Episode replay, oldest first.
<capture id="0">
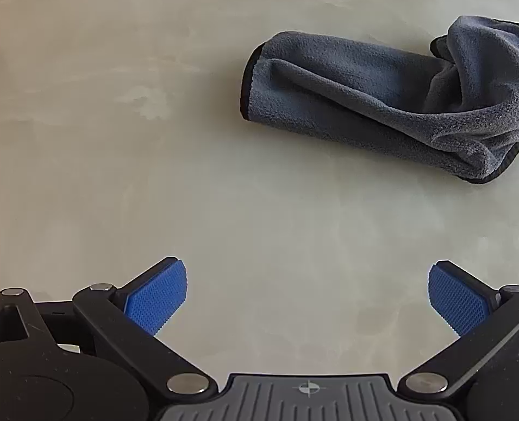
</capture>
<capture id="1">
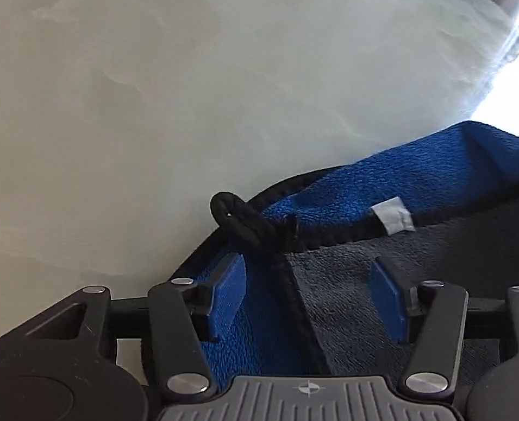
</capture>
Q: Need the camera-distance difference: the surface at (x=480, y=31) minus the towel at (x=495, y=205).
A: 17.1 cm
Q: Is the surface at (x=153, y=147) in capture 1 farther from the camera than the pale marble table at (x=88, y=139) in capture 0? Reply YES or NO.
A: NO
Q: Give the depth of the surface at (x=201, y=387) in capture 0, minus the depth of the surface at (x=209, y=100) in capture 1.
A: -17.2 cm
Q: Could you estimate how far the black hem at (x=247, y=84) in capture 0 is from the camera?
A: 33.8 cm
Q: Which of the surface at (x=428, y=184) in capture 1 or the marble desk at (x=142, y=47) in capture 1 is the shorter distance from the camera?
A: The surface at (x=428, y=184) in capture 1
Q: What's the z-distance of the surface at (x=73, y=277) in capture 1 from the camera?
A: 17.1 cm
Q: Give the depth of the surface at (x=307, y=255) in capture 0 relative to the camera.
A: 27.0 cm
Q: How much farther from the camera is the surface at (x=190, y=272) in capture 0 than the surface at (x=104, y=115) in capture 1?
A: 5.0 cm
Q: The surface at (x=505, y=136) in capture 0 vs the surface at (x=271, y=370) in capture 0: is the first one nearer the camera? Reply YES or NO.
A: NO
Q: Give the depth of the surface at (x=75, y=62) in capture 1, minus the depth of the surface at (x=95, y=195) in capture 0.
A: -7.5 cm
